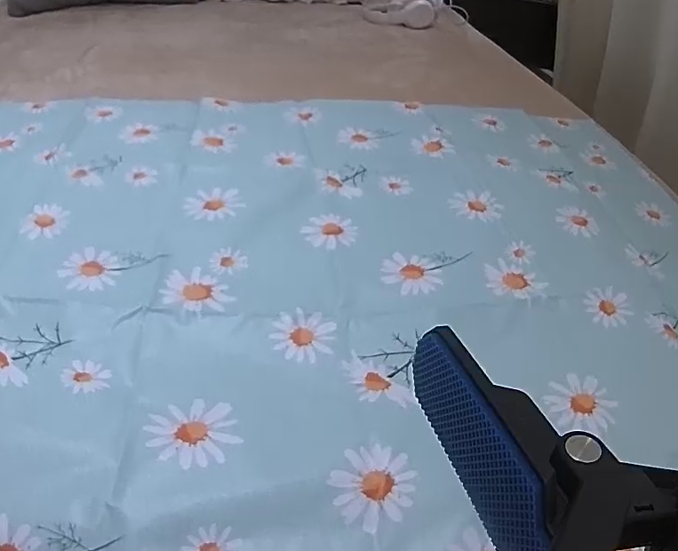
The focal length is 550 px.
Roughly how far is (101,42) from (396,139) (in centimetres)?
74.9

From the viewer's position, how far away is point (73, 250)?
0.493 m

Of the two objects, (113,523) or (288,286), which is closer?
(113,523)

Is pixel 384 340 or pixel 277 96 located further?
pixel 277 96

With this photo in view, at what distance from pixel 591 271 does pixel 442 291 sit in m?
0.181

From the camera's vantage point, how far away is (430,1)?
4.220ft

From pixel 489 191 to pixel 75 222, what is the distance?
19.24 inches

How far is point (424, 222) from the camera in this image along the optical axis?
1.968ft

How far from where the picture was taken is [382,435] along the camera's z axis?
0.389 meters

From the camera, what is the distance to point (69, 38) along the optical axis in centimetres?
107.4

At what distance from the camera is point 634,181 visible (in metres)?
0.764

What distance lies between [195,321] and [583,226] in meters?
0.456

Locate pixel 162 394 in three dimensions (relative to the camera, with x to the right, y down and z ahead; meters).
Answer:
(-0.128, 0.092, 0.391)

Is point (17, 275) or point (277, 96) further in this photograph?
point (277, 96)

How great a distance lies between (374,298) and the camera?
50.0 centimetres

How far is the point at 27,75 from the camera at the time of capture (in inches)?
34.42

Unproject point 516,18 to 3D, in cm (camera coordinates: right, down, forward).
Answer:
(66.1, -83.3, 167.6)

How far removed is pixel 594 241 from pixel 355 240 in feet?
0.944

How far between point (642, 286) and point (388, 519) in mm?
379

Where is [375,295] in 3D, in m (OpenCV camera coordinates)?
(0.034, 0.019, 0.502)

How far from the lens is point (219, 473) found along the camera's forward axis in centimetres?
34.8

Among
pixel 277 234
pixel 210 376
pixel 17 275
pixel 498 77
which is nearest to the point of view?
pixel 210 376

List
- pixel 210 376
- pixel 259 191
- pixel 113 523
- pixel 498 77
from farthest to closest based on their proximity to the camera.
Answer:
1. pixel 498 77
2. pixel 259 191
3. pixel 210 376
4. pixel 113 523
